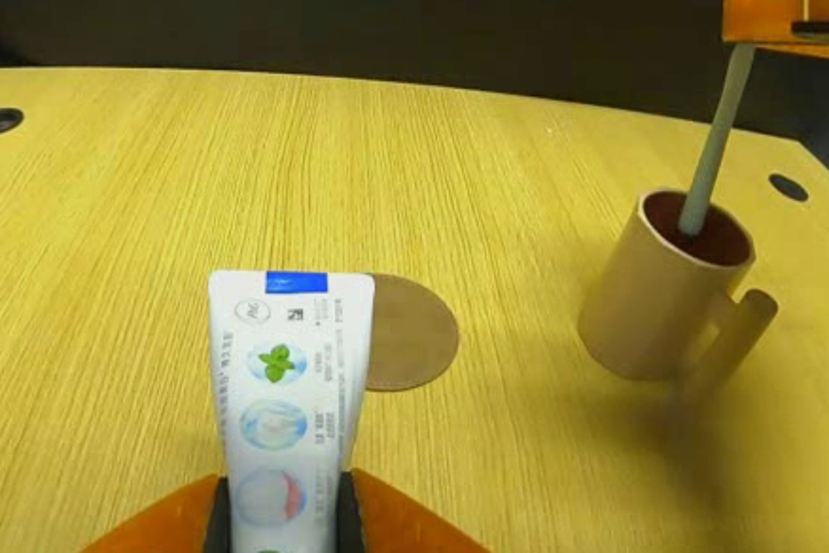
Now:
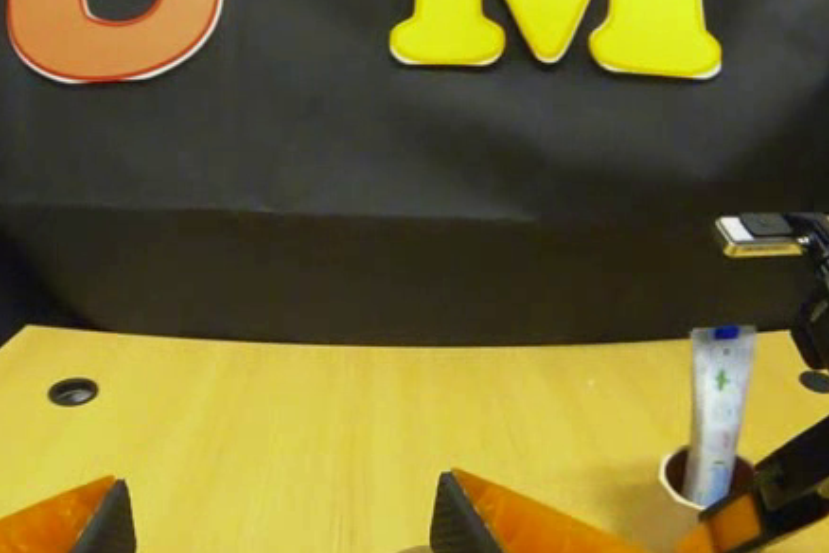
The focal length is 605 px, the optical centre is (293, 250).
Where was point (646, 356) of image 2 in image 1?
[609, 119]
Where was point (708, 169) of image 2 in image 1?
out of view
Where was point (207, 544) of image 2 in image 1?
[123, 257]
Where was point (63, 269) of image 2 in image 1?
out of view
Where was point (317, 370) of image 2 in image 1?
[256, 98]
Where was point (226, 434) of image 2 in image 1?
[153, 153]
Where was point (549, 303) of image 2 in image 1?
[508, 52]
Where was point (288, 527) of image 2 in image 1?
[214, 238]
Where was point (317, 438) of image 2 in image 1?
[251, 156]
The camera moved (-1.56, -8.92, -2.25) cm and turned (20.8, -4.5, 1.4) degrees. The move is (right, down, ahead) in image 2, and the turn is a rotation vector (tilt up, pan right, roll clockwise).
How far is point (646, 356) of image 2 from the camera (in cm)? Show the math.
In image 1: (609, 119)
Lens distortion: too large to triangulate
Estimated depth ≈ 56.2 cm
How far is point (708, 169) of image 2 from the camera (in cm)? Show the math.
In image 1: out of view, so can't triangulate
Estimated depth ≈ 53.1 cm
